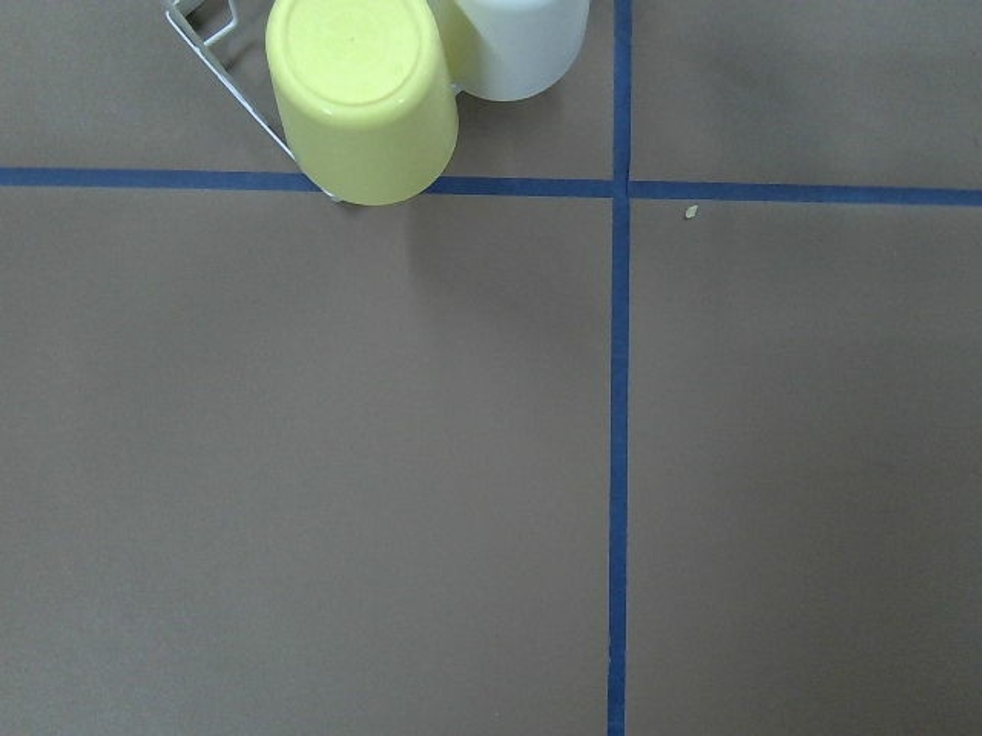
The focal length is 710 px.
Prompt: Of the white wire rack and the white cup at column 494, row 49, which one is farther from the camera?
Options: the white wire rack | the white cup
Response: the white wire rack

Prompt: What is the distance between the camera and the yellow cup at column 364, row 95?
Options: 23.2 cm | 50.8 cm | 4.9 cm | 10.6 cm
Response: 23.2 cm

